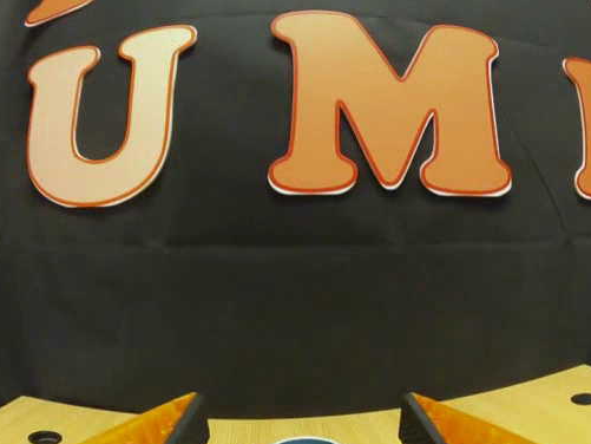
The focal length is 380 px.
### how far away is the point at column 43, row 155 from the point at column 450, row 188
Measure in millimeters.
674 millimetres

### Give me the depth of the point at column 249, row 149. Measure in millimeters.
545 millimetres

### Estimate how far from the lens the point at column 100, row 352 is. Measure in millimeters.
543 millimetres

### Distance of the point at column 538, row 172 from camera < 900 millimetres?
Yes

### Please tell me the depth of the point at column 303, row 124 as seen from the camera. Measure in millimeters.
543 millimetres

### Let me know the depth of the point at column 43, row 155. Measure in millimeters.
533 millimetres

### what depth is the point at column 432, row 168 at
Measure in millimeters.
547 millimetres

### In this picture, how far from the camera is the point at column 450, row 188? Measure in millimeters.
547 millimetres

